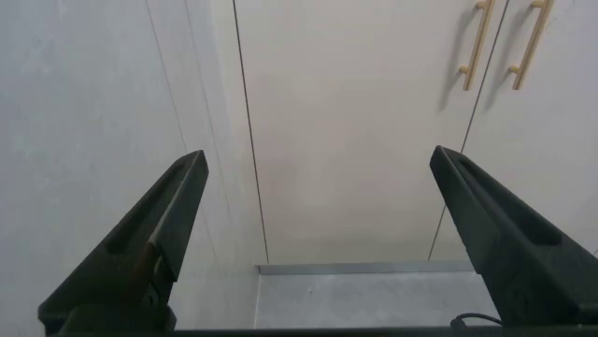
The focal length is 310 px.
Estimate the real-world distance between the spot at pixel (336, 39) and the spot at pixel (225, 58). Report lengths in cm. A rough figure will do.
about 17 cm

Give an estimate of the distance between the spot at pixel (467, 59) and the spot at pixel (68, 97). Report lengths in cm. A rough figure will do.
about 52 cm

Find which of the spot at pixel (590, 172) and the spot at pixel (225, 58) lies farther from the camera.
the spot at pixel (590, 172)

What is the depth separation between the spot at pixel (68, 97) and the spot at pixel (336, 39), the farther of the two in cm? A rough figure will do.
about 29 cm

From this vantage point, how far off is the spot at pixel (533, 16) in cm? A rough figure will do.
about 45 cm

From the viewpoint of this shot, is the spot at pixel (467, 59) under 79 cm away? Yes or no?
yes

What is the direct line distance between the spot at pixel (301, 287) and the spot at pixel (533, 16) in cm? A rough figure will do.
about 72 cm

